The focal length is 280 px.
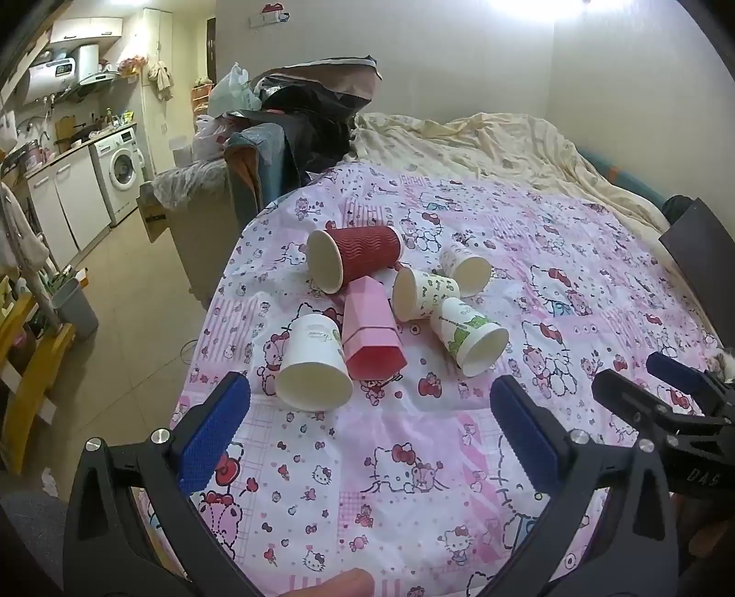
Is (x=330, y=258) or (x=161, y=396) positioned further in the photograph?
(x=161, y=396)

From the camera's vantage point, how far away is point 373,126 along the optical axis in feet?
4.275

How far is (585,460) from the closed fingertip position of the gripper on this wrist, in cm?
10.1

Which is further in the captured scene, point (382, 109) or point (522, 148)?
point (382, 109)

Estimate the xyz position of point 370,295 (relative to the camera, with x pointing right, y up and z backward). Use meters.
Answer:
(0.001, -0.001, -0.334)

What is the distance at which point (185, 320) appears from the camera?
998 millimetres

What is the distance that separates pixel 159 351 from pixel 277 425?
982 mm

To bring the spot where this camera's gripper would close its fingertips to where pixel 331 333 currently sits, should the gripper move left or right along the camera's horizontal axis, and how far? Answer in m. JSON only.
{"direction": "left", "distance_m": 0.037}

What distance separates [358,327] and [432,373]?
10.4 centimetres

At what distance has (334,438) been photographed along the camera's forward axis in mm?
242

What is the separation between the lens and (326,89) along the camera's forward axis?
3.136 feet

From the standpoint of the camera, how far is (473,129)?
1236 millimetres

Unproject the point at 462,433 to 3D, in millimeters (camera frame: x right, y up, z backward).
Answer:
(97, -145, -258)

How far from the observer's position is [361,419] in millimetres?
265

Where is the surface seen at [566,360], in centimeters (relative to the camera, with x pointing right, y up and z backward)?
(28.9, -9.7, -33.3)

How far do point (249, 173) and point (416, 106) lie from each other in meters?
1.360

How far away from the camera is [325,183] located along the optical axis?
0.549 metres

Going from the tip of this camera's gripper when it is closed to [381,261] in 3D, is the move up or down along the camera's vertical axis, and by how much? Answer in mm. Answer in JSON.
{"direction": "up", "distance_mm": 82}

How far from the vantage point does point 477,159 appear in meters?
1.102

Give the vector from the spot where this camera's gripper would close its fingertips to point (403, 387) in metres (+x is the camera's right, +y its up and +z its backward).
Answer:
(0.038, -0.069, -0.171)

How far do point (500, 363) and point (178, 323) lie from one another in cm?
116.6

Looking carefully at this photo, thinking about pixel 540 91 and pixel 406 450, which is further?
pixel 540 91

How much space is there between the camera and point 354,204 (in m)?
0.584

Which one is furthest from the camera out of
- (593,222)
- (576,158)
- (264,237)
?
(576,158)

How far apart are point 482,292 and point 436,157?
33.25 inches

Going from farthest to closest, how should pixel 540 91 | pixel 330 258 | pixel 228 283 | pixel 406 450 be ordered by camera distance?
pixel 540 91 → pixel 228 283 → pixel 330 258 → pixel 406 450

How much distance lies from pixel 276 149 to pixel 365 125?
101.7 centimetres
